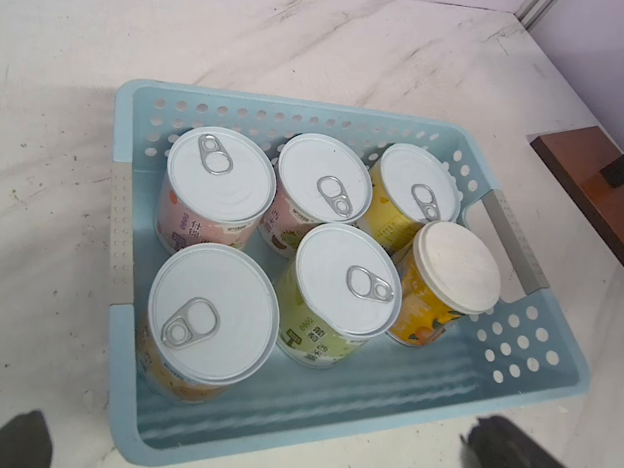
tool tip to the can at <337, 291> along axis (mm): 160
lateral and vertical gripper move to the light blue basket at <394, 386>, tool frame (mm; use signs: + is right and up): [96, -177]
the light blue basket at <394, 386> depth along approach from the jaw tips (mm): 165
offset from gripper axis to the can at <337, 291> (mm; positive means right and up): [47, -90]
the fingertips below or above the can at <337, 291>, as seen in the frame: below
